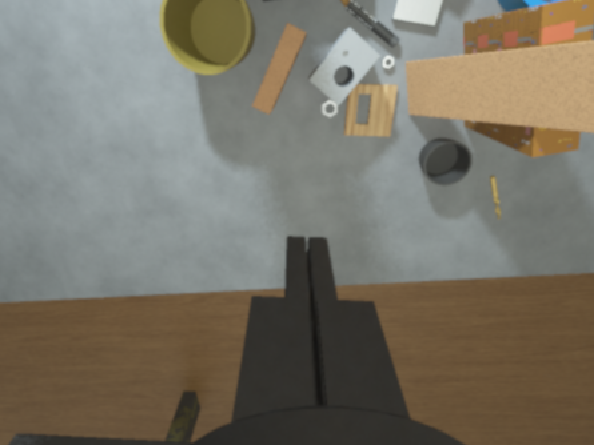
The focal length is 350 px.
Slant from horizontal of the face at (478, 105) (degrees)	67°
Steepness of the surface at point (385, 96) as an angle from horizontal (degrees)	0°
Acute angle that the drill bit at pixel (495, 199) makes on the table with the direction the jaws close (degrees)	67°
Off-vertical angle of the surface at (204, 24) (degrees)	90°
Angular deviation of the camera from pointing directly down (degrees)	26°
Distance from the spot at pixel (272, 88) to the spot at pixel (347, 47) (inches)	3.6 in
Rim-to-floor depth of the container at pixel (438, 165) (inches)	1.3 in
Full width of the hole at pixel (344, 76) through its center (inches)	0.9 in
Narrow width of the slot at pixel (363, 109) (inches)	0.7 in
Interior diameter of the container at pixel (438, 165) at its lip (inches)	2.1 in
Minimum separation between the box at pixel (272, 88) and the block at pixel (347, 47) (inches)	0.9 in
